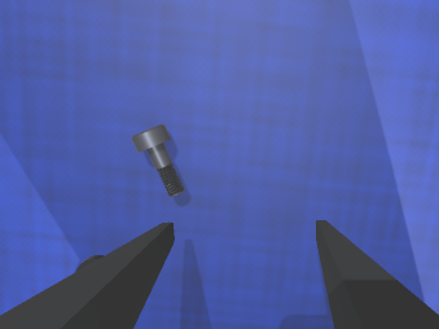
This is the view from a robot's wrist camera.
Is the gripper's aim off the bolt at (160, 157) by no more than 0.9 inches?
Nope

